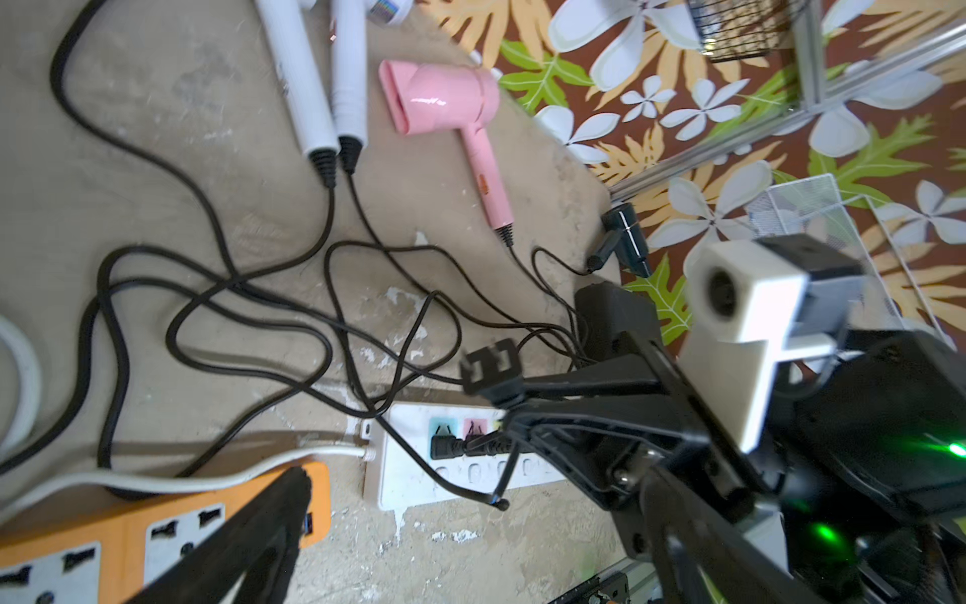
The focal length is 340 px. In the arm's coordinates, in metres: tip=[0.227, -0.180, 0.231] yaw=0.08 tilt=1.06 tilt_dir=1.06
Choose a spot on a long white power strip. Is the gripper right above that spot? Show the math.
Long white power strip: pixel (397, 485)
Spot straight below the gripper: (262, 450)
Error right in the picture ~ 0.095 m
Error up in the picture ~ -0.028 m
Picture right, in the arm's axes = (cos(yaw), sin(yaw)) = (cos(0.08), sin(0.08)) = (0.997, 0.080)
Picture up, in the arm's axes = (-sin(yaw), cos(yaw)) = (-0.080, 0.997)
Move = error right * picture right + error up * picture up = 0.095 * (0.997, 0.080) + (-0.028) * (-0.080, 0.997) = (0.097, -0.020) m
Target = tip + move = (0.227, -0.180) + (0.097, -0.020) = (0.324, -0.200) m
Length of the move = sqrt(0.097**2 + (-0.020)**2) = 0.099 m
Lined up (within 0.02 m)? 0.099 >= 0.02, so no
